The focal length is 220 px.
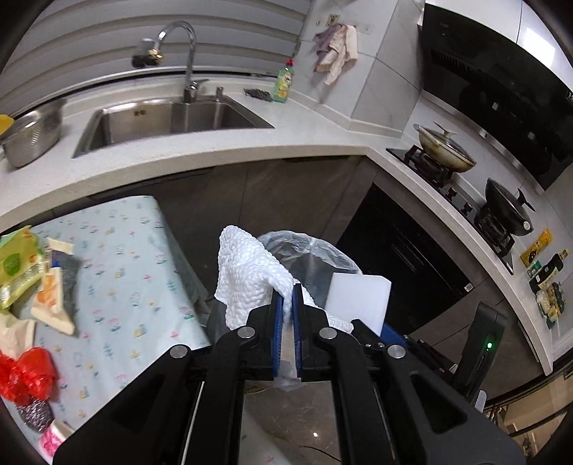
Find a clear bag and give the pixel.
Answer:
[315, 258]

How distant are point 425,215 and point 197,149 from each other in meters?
0.76

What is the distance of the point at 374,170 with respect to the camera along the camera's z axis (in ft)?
2.64

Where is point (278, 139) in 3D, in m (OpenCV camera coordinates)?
(-0.023, -0.252, 0.559)

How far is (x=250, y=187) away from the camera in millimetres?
603

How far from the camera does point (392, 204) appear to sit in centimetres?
79.4

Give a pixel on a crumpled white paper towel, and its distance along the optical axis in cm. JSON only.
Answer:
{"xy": [247, 275], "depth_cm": 12.9}

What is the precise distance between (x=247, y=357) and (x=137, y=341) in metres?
0.24

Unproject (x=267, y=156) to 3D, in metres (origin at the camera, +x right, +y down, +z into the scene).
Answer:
(-0.050, -0.194, 0.538)

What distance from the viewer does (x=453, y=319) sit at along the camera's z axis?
2.163ft

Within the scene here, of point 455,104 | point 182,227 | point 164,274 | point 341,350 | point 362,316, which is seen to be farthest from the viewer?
point 455,104

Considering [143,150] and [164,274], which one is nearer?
[164,274]

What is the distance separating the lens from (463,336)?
618mm

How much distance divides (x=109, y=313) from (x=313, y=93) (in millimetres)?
1111

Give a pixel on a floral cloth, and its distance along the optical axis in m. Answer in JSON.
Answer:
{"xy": [125, 279], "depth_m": 0.254}

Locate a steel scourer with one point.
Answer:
(36,415)

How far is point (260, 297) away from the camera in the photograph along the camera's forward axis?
0.13 metres

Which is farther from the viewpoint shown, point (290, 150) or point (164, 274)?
point (290, 150)

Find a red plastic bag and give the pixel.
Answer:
[25, 372]

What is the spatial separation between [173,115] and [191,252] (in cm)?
54.5

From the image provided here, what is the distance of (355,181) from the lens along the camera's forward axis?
2.947ft

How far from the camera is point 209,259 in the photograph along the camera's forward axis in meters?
0.71
